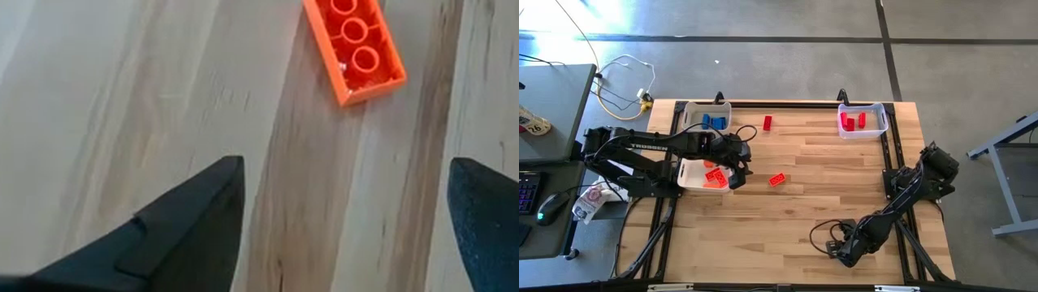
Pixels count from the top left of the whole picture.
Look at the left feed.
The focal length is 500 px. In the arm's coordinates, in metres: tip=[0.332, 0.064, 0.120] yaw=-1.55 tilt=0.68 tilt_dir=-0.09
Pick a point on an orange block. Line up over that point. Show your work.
Orange block: pixel (355, 36)
Where the gripper would land: (305, 227)
Gap right in the picture: about 0.022 m
Gap up in the picture: about 0.093 m
Picture right, in the arm's axes = (cos(yaw), sin(yaw)) = (cos(-1.55), sin(-1.55)) = (0.021, -1.000)
Picture up, in the arm's axes = (-sin(yaw), cos(yaw)) = (1.000, 0.021)
Move = gap right * picture right + gap up * picture up = 0.022 * (0.021, -1.000) + 0.093 * (1.000, 0.021) = (0.093, -0.020) m
Target = tip + move = (0.332, 0.064) + (0.093, -0.020) = (0.425, 0.044) m
Length of the move = sqrt(0.093^2 + (-0.020)^2) = 0.095 m
Lined up already (within 0.02 m)? 0.095 >= 0.02, so no
